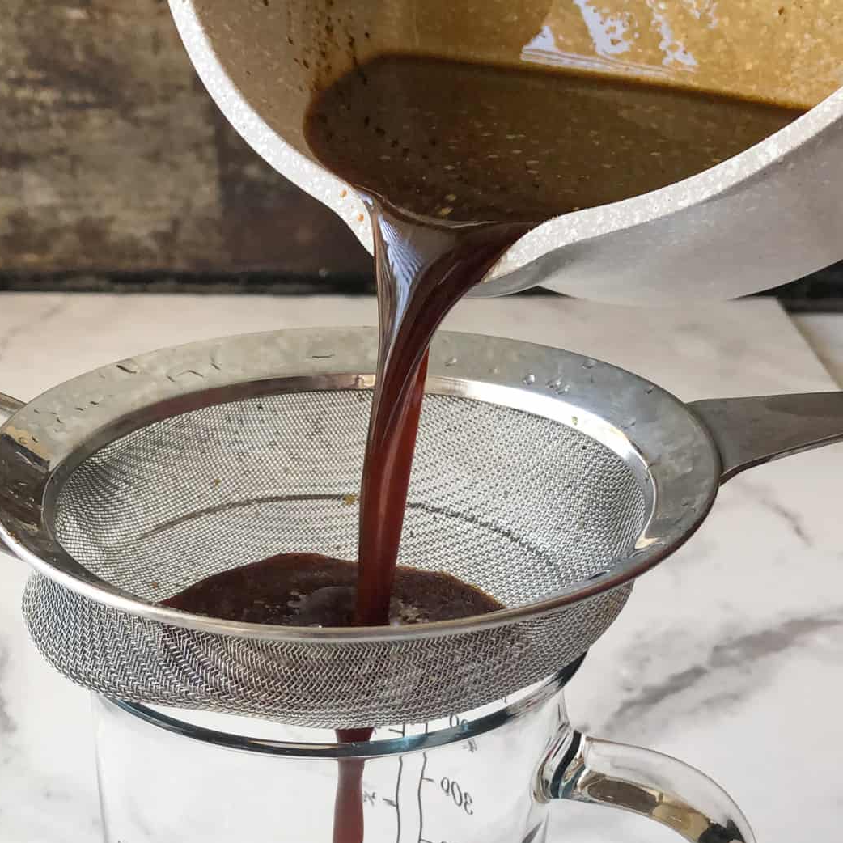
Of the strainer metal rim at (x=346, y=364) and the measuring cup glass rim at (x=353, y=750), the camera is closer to the measuring cup glass rim.
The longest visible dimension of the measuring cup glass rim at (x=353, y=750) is eight centimetres.
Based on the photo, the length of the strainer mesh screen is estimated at thirteen centimetres.
